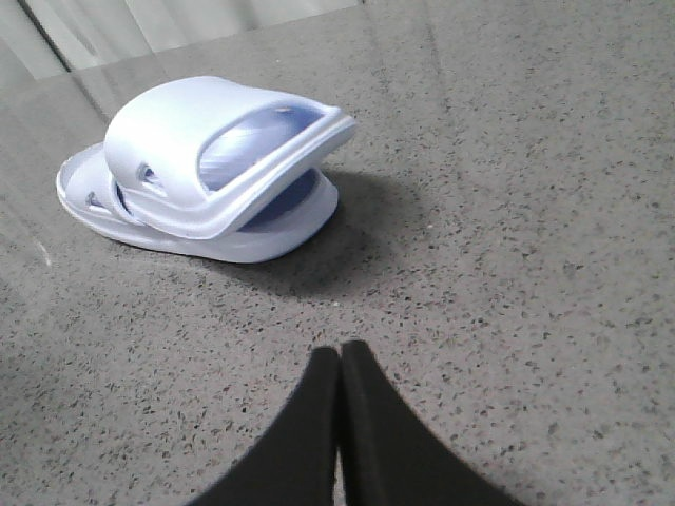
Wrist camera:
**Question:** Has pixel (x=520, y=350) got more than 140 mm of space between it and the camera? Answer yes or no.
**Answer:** yes

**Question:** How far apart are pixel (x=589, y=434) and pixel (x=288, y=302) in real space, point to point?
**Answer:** 148 mm

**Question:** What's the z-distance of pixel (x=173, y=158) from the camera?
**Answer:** 232 mm

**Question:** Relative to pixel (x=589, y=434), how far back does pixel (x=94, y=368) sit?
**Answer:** 113 mm

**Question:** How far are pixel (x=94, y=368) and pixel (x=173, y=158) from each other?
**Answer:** 130 mm

